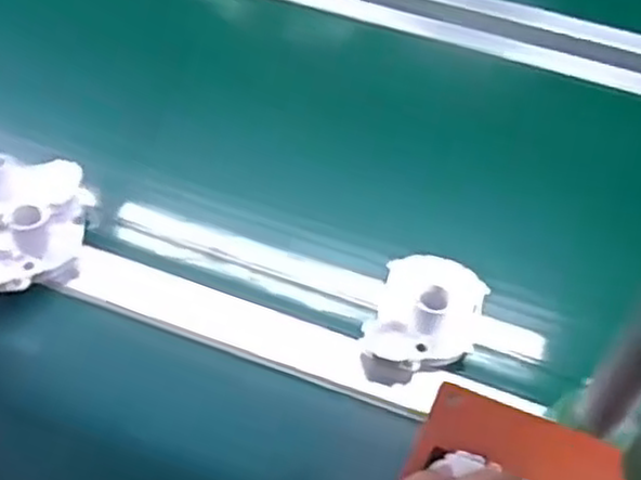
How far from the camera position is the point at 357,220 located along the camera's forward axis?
1.506m

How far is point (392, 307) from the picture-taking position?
20.41 inches

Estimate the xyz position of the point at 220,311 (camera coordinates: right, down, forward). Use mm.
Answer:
(-72, 51, 549)

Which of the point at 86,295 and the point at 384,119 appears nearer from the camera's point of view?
the point at 86,295

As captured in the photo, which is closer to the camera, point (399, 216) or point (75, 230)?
point (75, 230)

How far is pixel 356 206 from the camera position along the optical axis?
1.506 m

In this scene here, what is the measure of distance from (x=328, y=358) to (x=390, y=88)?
1.019m

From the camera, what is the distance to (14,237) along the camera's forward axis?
517mm

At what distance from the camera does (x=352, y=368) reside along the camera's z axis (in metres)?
0.510

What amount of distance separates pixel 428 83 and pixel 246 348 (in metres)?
1.000

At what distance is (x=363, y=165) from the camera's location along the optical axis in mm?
1481

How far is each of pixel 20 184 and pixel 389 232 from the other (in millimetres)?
973

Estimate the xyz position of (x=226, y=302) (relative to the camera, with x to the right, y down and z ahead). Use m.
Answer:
(-0.068, 0.046, 0.557)

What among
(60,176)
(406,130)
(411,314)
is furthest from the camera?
(406,130)

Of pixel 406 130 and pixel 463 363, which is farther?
pixel 406 130

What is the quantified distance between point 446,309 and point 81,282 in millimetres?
251

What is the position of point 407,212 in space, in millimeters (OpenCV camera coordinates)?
(161, -50, 1413)

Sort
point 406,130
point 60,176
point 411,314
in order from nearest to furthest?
point 411,314 → point 60,176 → point 406,130

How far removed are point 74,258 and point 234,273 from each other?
0.113m

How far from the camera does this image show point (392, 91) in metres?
1.460

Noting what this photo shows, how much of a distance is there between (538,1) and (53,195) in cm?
144.4

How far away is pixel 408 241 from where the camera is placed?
1432 millimetres

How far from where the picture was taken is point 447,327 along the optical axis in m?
0.504
